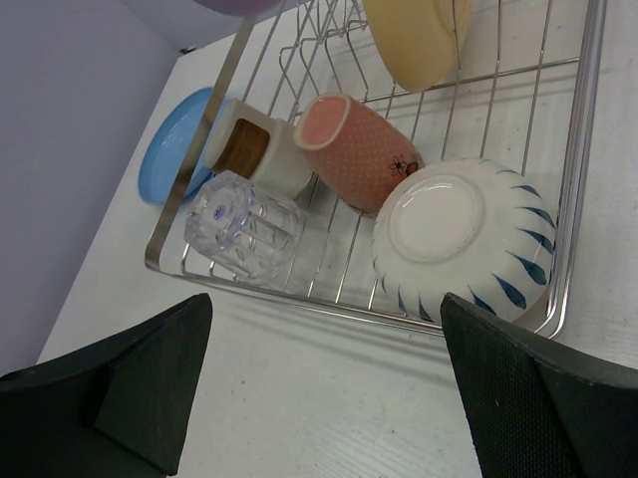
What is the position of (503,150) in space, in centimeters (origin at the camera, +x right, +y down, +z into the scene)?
(13.4, -7.1, 29.5)

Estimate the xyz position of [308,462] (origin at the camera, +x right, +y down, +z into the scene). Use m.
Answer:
(-0.014, 0.164, 0.293)

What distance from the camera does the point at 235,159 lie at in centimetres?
31.8

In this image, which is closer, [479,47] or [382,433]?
[382,433]

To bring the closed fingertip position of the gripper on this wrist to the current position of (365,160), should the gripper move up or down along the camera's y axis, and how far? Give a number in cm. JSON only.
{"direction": "up", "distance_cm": 7.2}

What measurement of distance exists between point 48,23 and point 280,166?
62.1 centimetres

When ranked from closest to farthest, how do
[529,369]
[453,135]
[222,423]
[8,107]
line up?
[529,369], [453,135], [222,423], [8,107]

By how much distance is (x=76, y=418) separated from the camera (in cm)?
7.0

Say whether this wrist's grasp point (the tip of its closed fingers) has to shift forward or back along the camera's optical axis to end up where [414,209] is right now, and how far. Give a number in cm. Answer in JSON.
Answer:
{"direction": "forward", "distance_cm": 7.8}

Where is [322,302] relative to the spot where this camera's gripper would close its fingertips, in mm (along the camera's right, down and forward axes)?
(-2, 27, 161)

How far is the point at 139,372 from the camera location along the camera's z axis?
92mm

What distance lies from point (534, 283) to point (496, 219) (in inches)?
1.52

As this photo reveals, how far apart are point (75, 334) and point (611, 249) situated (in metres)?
0.688

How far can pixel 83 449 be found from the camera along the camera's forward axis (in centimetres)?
7.2

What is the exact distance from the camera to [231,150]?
31.5 centimetres

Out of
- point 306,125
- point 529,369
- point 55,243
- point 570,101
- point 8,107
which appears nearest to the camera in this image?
point 529,369

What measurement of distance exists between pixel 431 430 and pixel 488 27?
337 millimetres

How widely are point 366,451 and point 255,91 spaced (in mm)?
482

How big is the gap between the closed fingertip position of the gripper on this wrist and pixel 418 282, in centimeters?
8.3

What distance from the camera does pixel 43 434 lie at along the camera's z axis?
6.2 cm

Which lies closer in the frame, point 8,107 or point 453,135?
point 453,135

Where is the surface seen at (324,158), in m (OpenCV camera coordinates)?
(-0.002, -0.055, 0.248)

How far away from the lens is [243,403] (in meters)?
0.352

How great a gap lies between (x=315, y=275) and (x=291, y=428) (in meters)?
0.128

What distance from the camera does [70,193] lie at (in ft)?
2.283

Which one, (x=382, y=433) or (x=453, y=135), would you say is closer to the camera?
(x=382, y=433)

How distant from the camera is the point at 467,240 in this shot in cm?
20.1
